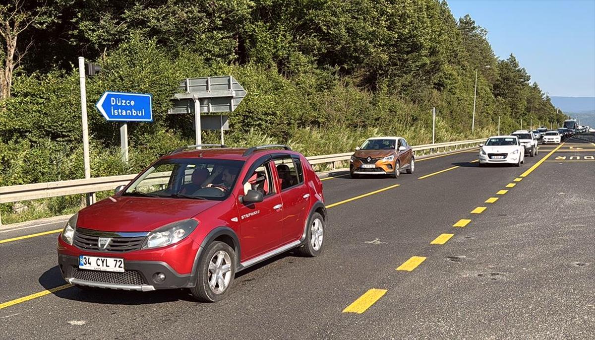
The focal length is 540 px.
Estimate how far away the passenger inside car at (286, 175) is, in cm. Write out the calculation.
Opposite edges: (283, 164), (288, 188)
Actual span: about 32.7 cm
Span in the image = sqrt((288 - 283)^2 + (188 - 164)^2) = 25 px
Depth = focal length * actual span / span in the image = 540 * 32.7 / 25 = 706.3 cm
